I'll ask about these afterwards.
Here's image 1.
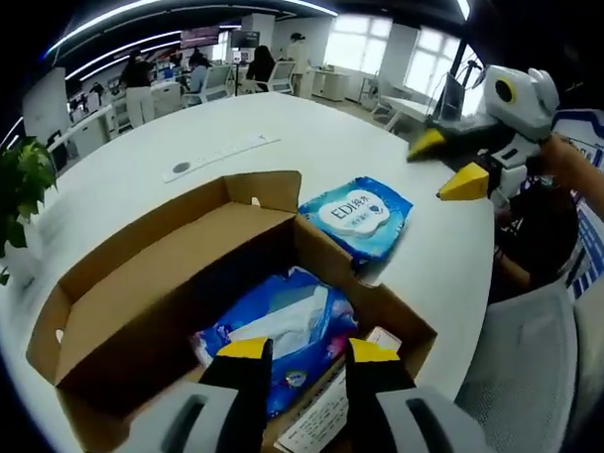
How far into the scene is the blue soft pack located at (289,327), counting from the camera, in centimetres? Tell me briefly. Looks like 13.9cm.
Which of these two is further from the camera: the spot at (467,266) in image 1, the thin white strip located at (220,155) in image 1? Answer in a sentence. It's the thin white strip located at (220,155) in image 1.
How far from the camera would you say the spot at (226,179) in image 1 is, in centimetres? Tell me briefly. Depth: 27.2cm.
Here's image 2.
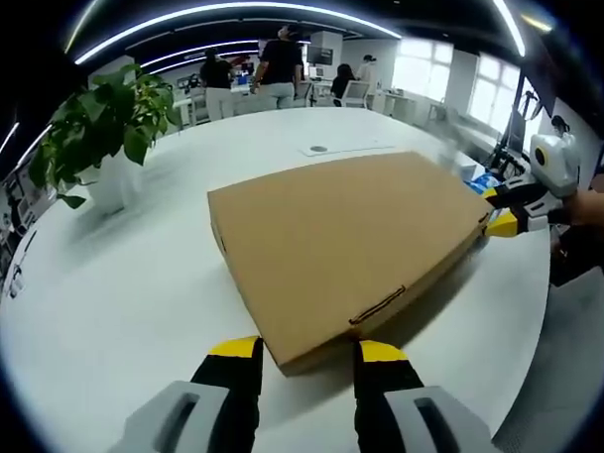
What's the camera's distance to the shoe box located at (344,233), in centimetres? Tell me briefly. About 13.3cm from the camera.
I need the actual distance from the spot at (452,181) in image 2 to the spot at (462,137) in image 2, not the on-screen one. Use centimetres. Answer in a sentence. I get 224.6cm.
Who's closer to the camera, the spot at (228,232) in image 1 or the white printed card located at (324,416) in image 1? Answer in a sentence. The white printed card located at (324,416) in image 1 is closest.
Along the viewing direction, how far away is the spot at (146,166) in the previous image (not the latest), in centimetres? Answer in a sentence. The spot at (146,166) in the previous image (not the latest) sits about 37.7cm away.
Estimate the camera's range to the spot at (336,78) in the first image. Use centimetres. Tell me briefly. 346.7cm or so.
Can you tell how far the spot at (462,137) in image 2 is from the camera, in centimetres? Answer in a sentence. The depth is 159.1cm.
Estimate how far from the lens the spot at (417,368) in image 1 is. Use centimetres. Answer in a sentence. It's 9.9cm away.
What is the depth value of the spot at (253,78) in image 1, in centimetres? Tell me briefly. 230.8cm from the camera.
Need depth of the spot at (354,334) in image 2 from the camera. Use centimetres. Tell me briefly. Roughly 9.9cm.
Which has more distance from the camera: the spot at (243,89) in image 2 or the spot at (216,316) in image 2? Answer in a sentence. The more distant is the spot at (243,89) in image 2.
